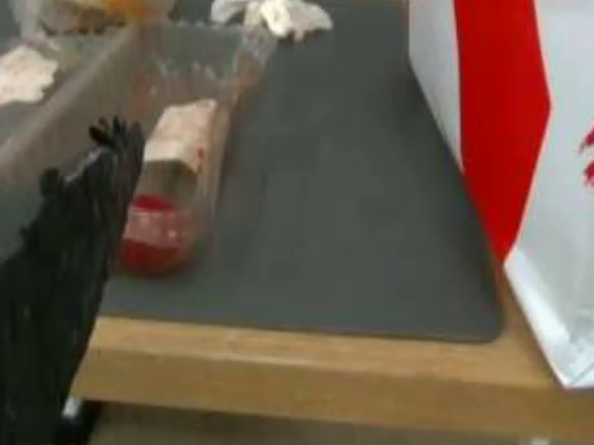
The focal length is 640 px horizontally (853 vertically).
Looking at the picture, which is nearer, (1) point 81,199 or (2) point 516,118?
(1) point 81,199

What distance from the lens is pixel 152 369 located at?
0.283 m

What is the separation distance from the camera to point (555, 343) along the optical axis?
253 millimetres

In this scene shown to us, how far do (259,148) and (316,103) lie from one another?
0.208ft

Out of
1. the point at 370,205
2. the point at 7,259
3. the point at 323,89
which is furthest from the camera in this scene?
the point at 323,89

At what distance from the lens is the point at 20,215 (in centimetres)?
9.5

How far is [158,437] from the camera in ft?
4.076

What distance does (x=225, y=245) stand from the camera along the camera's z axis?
328 millimetres

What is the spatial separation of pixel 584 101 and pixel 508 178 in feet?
0.156

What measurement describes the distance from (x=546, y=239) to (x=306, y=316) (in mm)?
109

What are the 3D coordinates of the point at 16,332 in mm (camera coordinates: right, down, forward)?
(-37, 11, 89)

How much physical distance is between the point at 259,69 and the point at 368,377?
230 millimetres

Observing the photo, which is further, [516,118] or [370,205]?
[370,205]

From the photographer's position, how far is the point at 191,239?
32.7 centimetres

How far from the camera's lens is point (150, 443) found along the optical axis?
1.238 m

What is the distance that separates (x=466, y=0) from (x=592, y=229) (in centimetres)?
9.0

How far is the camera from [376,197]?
0.361 m

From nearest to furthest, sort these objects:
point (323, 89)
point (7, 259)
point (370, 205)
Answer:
point (7, 259), point (370, 205), point (323, 89)

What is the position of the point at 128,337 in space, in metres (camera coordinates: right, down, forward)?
(-0.071, 0.036, 0.286)

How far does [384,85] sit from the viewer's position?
469 mm

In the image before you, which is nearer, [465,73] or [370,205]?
[465,73]

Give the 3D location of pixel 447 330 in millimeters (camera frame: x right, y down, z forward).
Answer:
(67, 36, 280)
